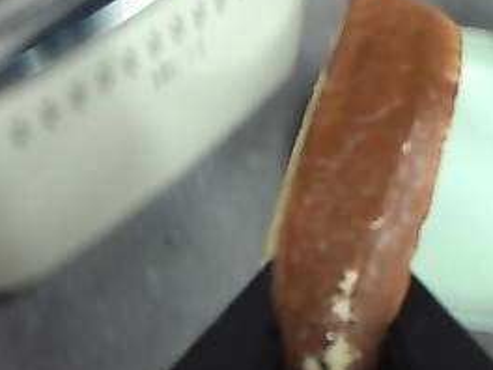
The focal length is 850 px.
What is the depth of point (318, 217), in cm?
9.0
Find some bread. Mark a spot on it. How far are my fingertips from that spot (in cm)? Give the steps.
Where the fingertips would meet: pixel (342, 269), depth ≈ 12.3 cm
Bread: pixel (363, 159), depth ≈ 9.1 cm
Ahead = object depth - fingertip depth = 9.1 - 12.3 = -3.2 cm
Right of the fingertips ≈ 0.2 cm
Down from the fingertips ≈ -2.0 cm
Distance = sqrt(ahead^2 + right^2 + down^2) = sqrt((-3.2)^2 + 0.2^2 + (-2.0)^2) = 3.8 cm
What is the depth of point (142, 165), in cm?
43.5
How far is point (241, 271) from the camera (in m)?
0.468
